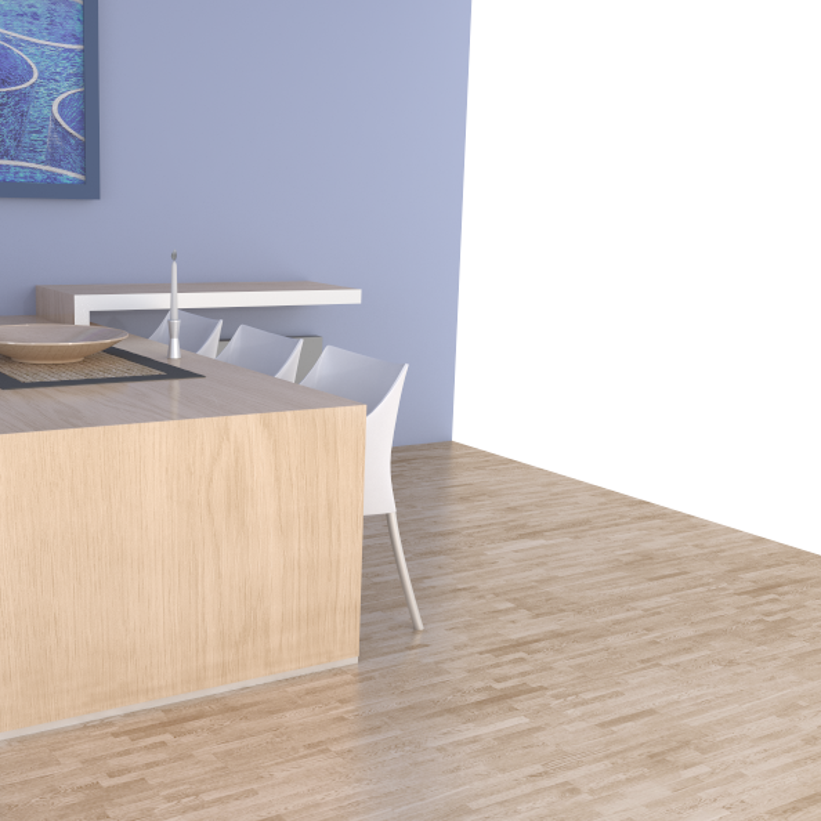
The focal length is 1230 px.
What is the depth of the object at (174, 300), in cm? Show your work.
Edges: (174, 252), (174, 361)
Actual size ≈ 35.1 cm
Size in pixels = 361 - 252 = 109 px
Depth = focal length * actual size / size in pixels = 1230 * 35.1 / 109 = 396.1 cm
